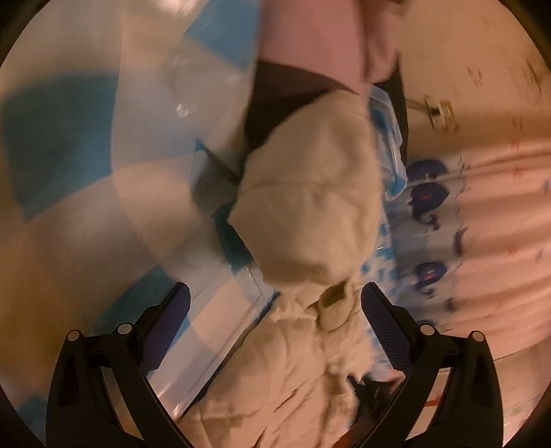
Which is nearer to us in this shot, point (203, 307) or point (137, 263)? Format: JSON -> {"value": "point (137, 263)"}
Depth of point (230, 180) from the viewer in centimetres? Format: JSON -> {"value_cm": 17.5}
From where this photo was taken, how far away is point (134, 157) in centimetres? Format: JSON -> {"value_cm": 8.9}
From the camera, how far is point (381, 329) in centimetres? Format: JSON -> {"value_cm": 8.3}
how far away is point (99, 154) from the camera in this shot
I need it in centimetres. Format: JSON -> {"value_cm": 6.8}
